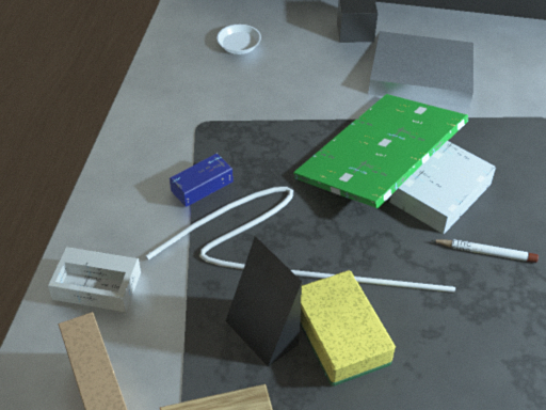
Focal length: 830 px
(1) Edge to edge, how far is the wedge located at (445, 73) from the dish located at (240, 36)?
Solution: 15 cm.
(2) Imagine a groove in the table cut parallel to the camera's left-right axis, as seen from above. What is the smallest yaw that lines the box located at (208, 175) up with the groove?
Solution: 38 degrees.
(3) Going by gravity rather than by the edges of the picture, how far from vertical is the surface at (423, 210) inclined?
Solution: 1 degree.
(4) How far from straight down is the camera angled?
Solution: 42 degrees.
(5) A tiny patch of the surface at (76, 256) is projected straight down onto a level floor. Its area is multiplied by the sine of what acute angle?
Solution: 90 degrees.
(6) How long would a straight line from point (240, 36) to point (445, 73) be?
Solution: 27 cm.
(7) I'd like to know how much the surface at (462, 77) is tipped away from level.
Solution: 10 degrees.
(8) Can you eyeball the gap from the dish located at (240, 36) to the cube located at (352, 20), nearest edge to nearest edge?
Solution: 10 cm.
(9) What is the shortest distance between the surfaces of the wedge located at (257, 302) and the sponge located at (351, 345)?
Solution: 1 cm.
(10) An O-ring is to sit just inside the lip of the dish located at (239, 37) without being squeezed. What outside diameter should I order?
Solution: 5 cm.
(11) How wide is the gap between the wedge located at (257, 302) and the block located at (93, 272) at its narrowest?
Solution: 10 cm.
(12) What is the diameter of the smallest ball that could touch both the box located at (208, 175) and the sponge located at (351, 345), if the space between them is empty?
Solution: 17 cm.
